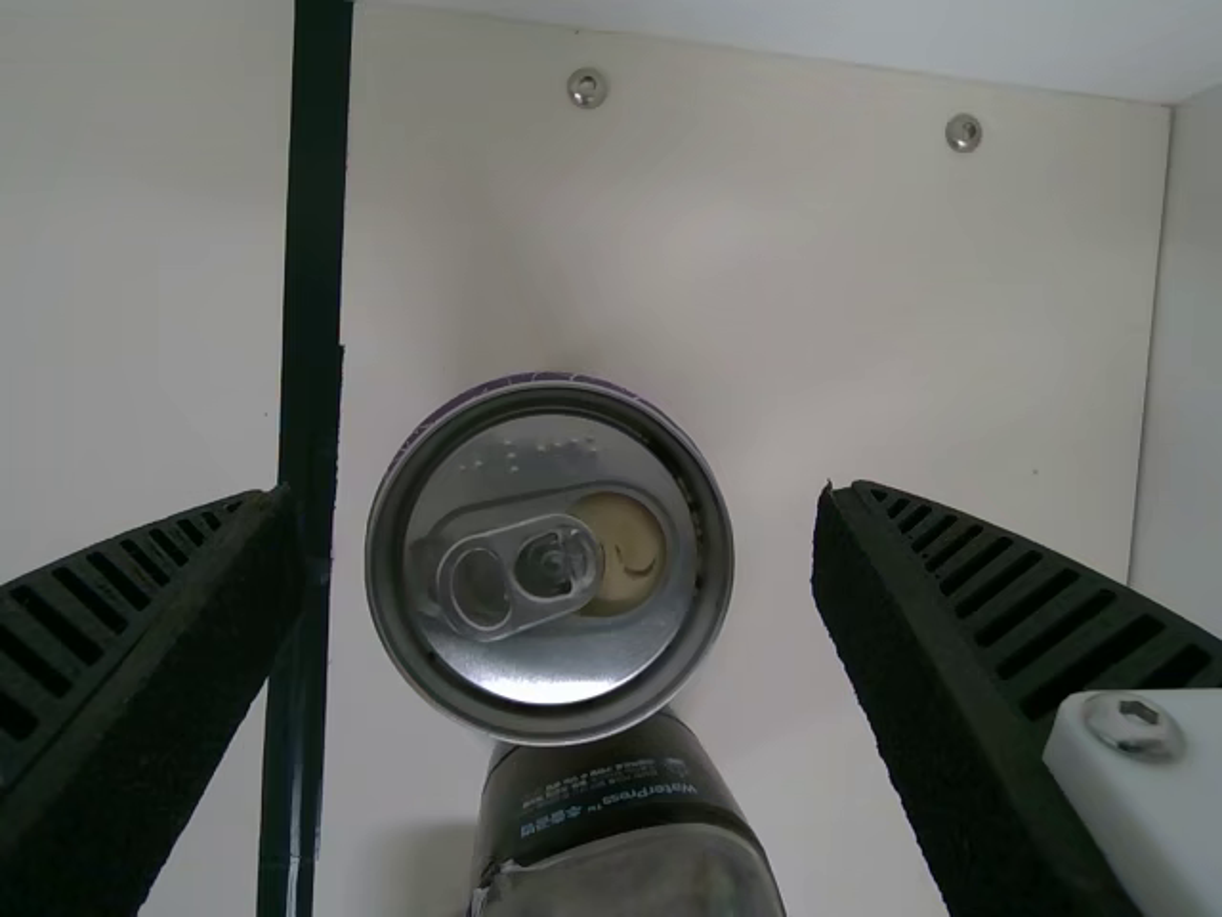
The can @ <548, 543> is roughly 5.5cm across.
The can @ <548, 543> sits 11.2cm from the camera.
